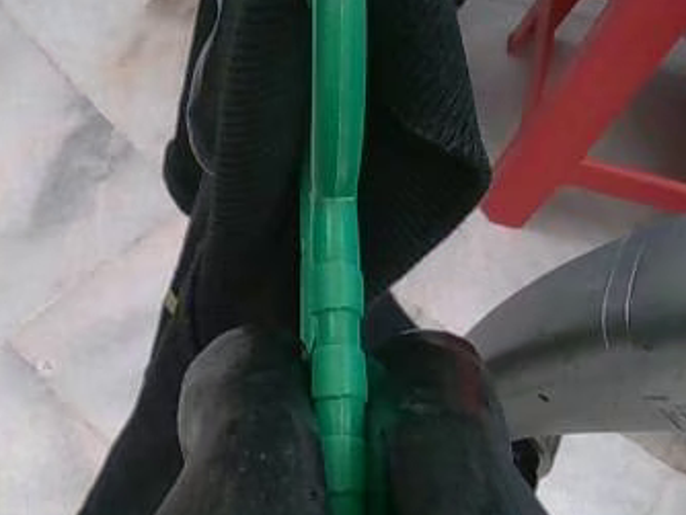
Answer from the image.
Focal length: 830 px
> Which is nearest the camera out of point (613, 317) and point (397, 358)?
Point (397, 358)
> Determine whether the black knit garment located at (426, 113) is located at a distance greater than 160 millimeters from the camera. True or false?
False
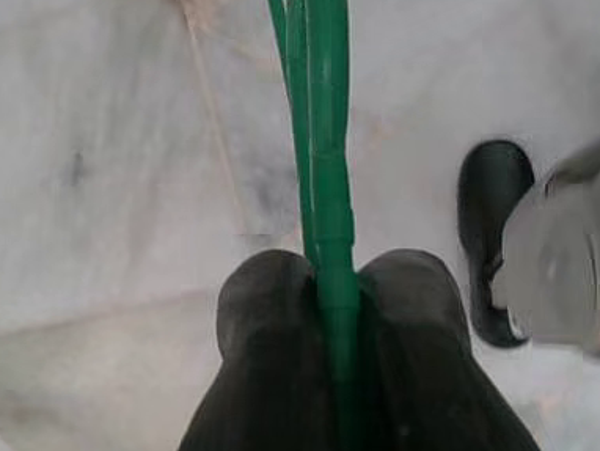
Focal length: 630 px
> Which is nearest the camera out of point (379, 162) and point (338, 85)?
Point (338, 85)
> Determine whether point (380, 14) is located at a distance greater than 400 millimeters from the camera. True or false?
True
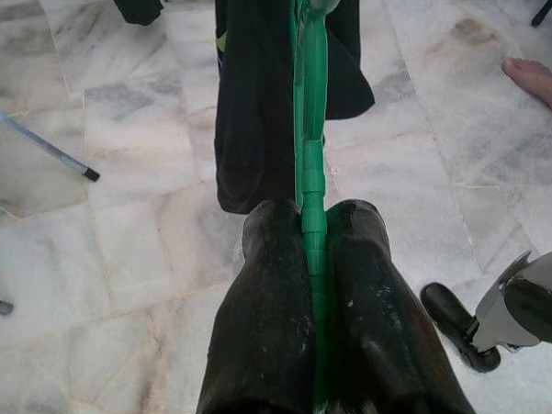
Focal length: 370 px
> Which is nearest the camera out of point (497, 408) and point (41, 52)?
Point (497, 408)
> Determine whether point (159, 254) is located at a distance greater than 350 millimeters from the camera. True or false?
True
